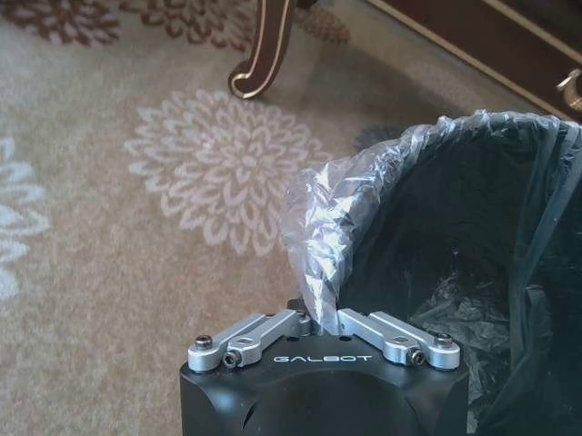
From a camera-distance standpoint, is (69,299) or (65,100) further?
(65,100)

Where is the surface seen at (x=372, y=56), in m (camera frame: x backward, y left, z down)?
(-1.321, -0.291, -0.617)

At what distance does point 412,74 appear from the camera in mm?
1391

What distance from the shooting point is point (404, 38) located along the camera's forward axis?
5.140ft

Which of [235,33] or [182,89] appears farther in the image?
[235,33]

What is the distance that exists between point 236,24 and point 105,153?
654mm

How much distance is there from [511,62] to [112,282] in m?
0.782

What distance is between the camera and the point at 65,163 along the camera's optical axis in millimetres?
557

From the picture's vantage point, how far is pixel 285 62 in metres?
1.022

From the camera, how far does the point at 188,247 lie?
563mm

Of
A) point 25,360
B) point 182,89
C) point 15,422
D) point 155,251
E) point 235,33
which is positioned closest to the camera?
point 15,422

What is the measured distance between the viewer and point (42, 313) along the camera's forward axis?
1.411ft

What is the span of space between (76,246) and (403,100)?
108.4 centimetres

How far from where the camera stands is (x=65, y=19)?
74.5 centimetres

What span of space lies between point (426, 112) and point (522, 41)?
59.5cm

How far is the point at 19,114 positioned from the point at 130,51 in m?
0.298

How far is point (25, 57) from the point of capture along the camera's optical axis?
64.6cm

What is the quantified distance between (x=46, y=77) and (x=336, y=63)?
2.716 feet

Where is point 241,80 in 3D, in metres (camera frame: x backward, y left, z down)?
(-0.812, 0.119, -0.325)

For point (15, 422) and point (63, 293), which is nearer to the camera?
point (15, 422)

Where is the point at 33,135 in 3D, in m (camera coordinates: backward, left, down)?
(-0.561, 0.412, -0.139)

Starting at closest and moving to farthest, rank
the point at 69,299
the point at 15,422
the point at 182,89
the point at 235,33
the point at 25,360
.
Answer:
1. the point at 15,422
2. the point at 25,360
3. the point at 69,299
4. the point at 182,89
5. the point at 235,33

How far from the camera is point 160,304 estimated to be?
49.5cm
